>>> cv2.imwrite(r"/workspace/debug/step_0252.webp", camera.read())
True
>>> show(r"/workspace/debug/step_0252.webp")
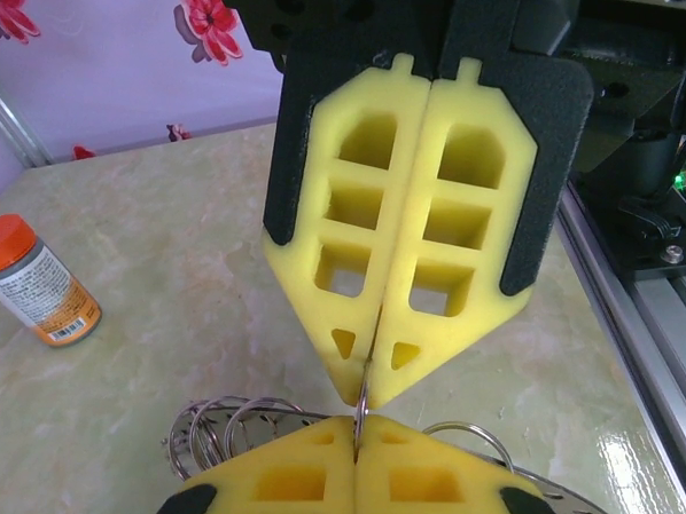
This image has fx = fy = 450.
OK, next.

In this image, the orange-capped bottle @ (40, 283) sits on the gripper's left.
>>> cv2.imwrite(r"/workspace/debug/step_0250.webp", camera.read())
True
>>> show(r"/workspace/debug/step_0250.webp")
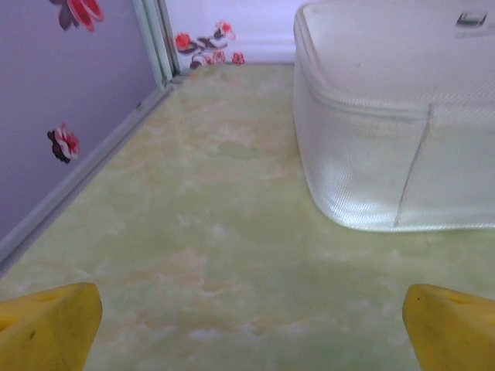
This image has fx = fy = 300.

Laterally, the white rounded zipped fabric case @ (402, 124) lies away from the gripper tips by 7.4cm to the right.
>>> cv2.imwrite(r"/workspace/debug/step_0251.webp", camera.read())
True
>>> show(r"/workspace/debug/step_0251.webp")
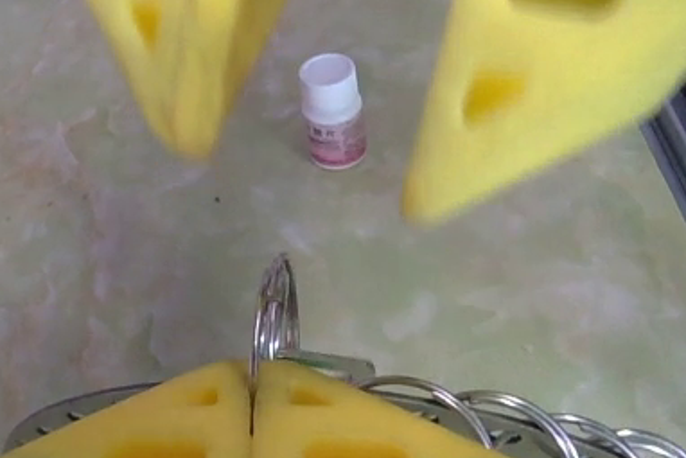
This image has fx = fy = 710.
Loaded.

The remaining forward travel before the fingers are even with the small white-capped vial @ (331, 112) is 21.6cm.
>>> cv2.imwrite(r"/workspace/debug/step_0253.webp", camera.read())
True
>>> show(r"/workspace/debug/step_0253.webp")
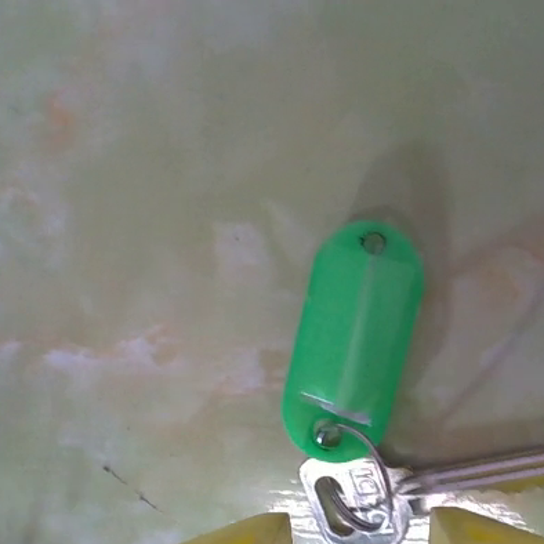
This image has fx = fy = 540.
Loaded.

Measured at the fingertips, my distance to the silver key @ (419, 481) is 2.3cm.
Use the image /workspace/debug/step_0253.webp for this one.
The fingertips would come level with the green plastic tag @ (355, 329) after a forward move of 2.5cm.
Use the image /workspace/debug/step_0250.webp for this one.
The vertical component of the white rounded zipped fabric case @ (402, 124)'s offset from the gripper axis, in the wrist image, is 2.6cm up.
